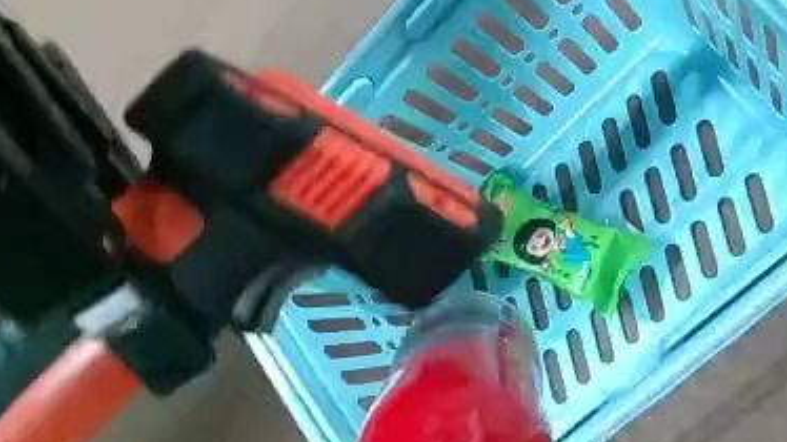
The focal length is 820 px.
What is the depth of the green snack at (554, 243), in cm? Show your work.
Real span ≈ 4.3 cm
Opposite edges: (540, 274), (569, 213)
Span in the image = √((569 - 540)² + (274 - 213)²) = 68 px
Distance = focal length · real span / span in the image = 820 · 4.3 / 68 = 51.9 cm
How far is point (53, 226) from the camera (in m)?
0.202
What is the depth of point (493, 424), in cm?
18.4
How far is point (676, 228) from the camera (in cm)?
52.6
